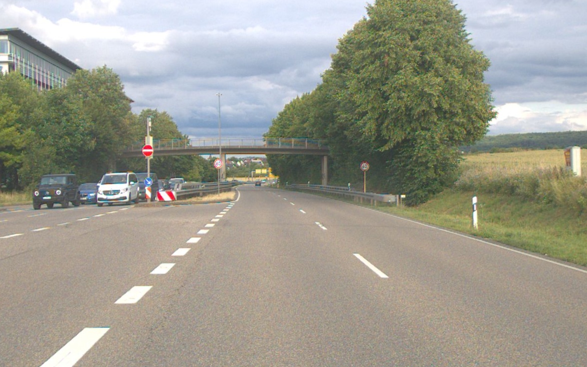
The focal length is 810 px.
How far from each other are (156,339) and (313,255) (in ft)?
28.9

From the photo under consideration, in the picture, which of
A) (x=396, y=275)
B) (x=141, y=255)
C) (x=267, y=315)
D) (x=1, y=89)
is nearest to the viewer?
(x=267, y=315)

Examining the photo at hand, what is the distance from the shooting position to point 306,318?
878cm

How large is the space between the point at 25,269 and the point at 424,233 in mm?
12421

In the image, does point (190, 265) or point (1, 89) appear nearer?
point (190, 265)

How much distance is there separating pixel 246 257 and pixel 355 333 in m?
7.75

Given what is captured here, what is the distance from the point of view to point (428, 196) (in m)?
47.9

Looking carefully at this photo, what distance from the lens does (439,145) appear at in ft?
152

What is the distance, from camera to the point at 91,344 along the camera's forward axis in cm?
741

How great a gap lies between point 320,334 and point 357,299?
234 centimetres

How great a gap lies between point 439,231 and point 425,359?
56.8 feet

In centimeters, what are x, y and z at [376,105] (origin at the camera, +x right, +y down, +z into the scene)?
(491, -437, 4770)

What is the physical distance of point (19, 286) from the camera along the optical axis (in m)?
11.3

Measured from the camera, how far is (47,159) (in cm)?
7846

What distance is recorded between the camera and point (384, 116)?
48093 millimetres

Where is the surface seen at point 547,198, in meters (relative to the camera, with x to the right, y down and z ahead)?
(9.37, 0.52, 29.92)

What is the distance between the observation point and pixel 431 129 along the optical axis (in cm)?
4641

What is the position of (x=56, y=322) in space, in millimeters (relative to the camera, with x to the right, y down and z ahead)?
(-2509, 1400, 8489)

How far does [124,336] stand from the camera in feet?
25.6

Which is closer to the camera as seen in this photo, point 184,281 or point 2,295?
point 2,295

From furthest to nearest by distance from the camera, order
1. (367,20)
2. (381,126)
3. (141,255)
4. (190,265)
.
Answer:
(367,20), (381,126), (141,255), (190,265)

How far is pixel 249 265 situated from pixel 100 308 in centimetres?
501

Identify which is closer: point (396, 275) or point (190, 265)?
point (396, 275)
